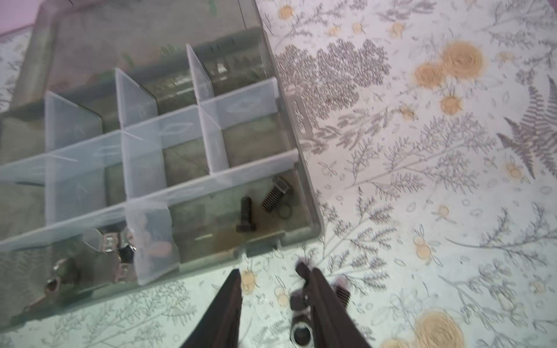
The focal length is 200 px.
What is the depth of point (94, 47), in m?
0.276
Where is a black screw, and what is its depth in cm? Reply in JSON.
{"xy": [247, 215], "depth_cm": 19.3}
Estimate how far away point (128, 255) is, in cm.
20.2
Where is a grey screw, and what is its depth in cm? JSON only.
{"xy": [273, 196], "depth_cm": 19.2}
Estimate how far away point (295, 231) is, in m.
0.198
